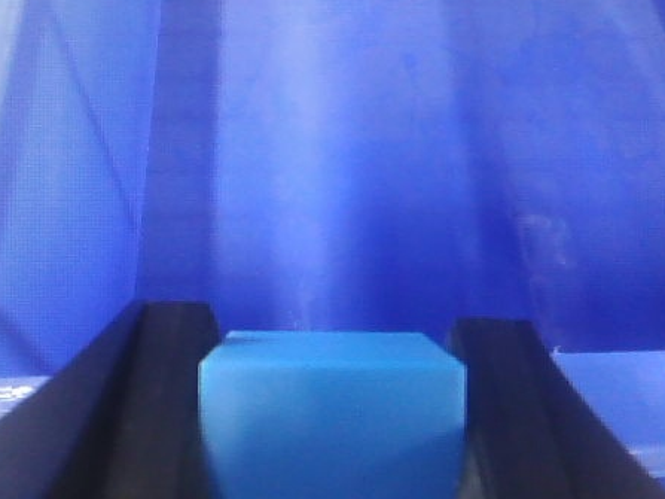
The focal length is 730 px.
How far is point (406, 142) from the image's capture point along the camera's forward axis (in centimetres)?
39.8

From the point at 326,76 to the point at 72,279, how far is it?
218 mm

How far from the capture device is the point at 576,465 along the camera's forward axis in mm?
84

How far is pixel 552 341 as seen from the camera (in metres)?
0.35

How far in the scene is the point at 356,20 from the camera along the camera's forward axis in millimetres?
441

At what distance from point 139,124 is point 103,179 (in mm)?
78

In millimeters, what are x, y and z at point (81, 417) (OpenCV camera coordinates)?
(-28, 19, 84)

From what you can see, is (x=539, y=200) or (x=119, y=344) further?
(x=539, y=200)

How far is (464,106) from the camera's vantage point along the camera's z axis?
41.4 cm

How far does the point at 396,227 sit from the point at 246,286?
0.08 m

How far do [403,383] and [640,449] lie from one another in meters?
0.09

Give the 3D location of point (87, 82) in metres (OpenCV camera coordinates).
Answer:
(-0.093, -0.063, 0.273)

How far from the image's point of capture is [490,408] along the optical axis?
9.4cm

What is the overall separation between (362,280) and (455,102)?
0.13 m

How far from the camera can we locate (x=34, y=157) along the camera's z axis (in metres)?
0.21

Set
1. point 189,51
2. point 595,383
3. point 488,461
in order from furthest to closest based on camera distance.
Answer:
point 189,51 → point 595,383 → point 488,461

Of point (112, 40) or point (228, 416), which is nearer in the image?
point (228, 416)

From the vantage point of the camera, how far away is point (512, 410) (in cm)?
9.4

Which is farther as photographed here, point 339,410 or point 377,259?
point 377,259

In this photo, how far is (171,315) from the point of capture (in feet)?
0.37

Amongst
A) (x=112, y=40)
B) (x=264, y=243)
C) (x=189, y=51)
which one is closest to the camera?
(x=112, y=40)

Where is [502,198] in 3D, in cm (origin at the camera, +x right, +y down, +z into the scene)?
(8.9, -2.7, 38.6)

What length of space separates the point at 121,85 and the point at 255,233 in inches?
3.72
